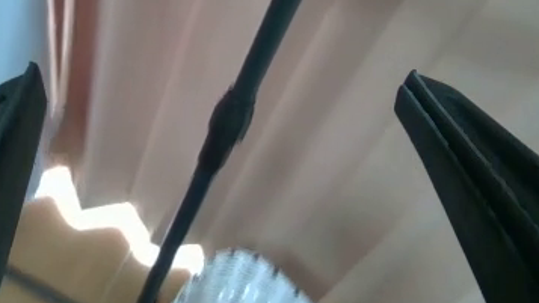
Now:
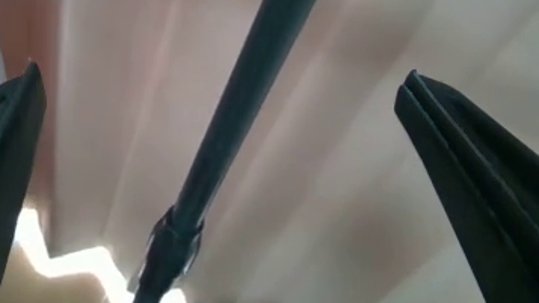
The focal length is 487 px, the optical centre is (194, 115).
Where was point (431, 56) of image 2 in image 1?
[430, 2]
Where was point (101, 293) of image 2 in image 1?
[126, 247]
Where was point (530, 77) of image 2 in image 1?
[514, 17]
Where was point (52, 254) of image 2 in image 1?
[83, 205]
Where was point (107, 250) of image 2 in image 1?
[134, 206]
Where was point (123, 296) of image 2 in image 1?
[147, 249]
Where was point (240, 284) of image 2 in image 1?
[258, 230]
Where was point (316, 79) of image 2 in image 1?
[332, 26]
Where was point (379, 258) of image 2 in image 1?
[385, 196]
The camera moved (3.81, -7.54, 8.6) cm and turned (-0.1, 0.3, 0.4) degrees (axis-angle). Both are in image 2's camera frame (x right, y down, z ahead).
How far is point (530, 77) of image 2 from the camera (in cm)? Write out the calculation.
In image 1: (514, 17)
Lens distortion: small
Without the rotation = (514, 17) rotated by (0.1, -0.3, -0.4) degrees = (510, 14)
Shift in y = 14 - 77 = -63 px
Pixels from centre = 14 - 115 = -101 px
Depth = (focal length * move down - pixels from centre * move ahead) / shift = (487 * (-7.54) - (-101) * 8.6) / (-63) = (-3671.98 - (-868.6)) / (-63) = -2803.38 / (-63) = 44.5 cm
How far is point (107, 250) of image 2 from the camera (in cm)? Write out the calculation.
In image 1: (134, 206)
Lens distortion: small
Without the rotation = (134, 206) rotated by (0.1, -0.3, -0.4) degrees = (132, 206)
Shift in y = 206 - 250 = -44 px
Pixels from centre = 206 - 115 = 91 px
Depth = (focal length * move down - pixels from centre * move ahead) / shift = (487 * (-7.54) - 91 * 8.6) / (-44) = (-3671.98 - 782.6) / (-44) = -4454.58 / (-44) = 101.2 cm
